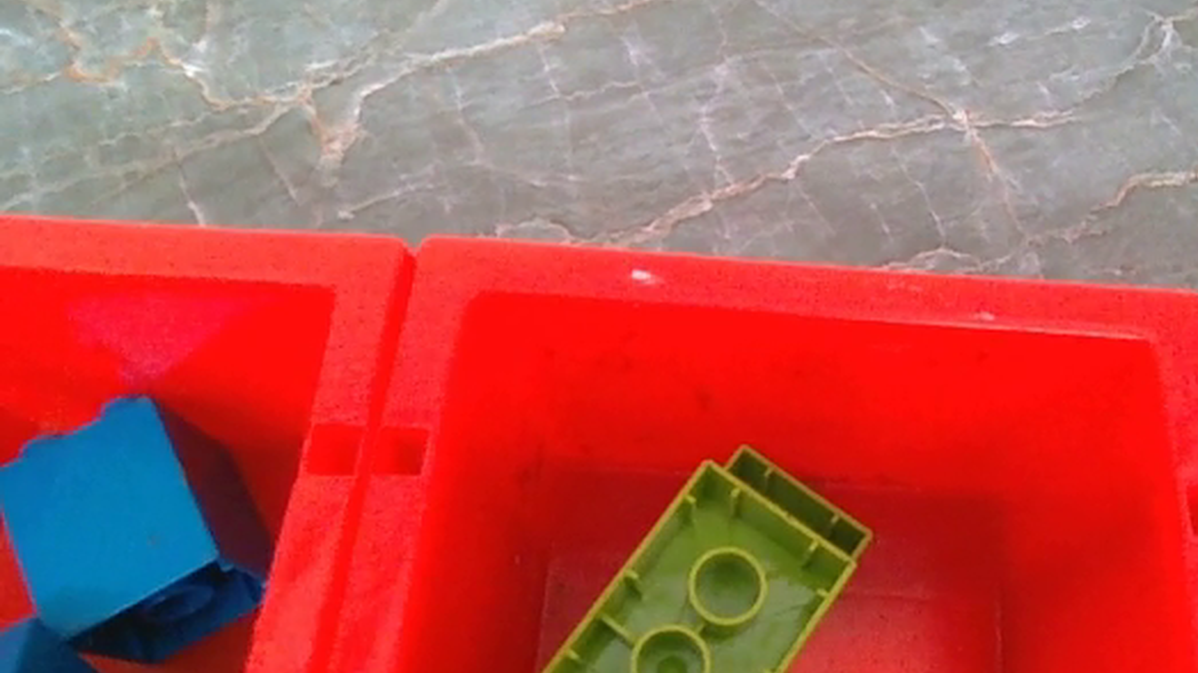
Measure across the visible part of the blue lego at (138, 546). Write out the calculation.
Real size ~ 4.7 cm
Endpoints: (83, 429), (185, 644)
Apparent size = sqrt((185 - 83)**2 + (644 - 429)**2) = 238 px
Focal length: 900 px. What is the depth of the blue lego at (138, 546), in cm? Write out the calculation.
Depth = focal length * real size / apparent size = 900 * 4.7 / 238 = 17.8 cm
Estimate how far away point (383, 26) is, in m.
0.250
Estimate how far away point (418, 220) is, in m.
0.228
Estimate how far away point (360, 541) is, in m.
0.119
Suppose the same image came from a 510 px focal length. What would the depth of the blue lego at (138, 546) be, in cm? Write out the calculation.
Depth = focal length * real size / apparent size = 510 * 4.7 / 238 = 10.1 cm
